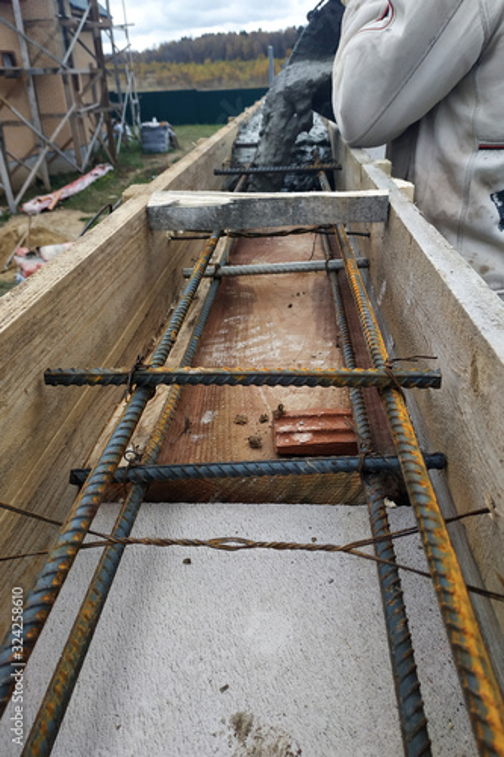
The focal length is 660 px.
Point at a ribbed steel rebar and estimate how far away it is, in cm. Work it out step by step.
Position in the image: (241, 377)
Endpoints: (44, 374), (438, 377)
Apparent size = sqrt((438 - 44)^2 + (377 - 374)^2) = 394 px
Physical size: about 33.7 cm
Depth = focal length * physical size / apparent size = 660 * 33.7 / 394 = 56.5 cm
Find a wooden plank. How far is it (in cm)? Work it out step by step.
Position in the image: (252, 411)
Endpoints: (230, 498), (291, 238)
Apparent size = sqrt((291 - 230)^2 + (498 - 238)^2) = 267 px
Physical size: about 26.6 cm
Depth = focal length * physical size / apparent size = 660 * 26.6 / 267 = 65.8 cm
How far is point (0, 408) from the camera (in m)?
0.547
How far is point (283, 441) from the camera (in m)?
0.587
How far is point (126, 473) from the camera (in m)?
0.564
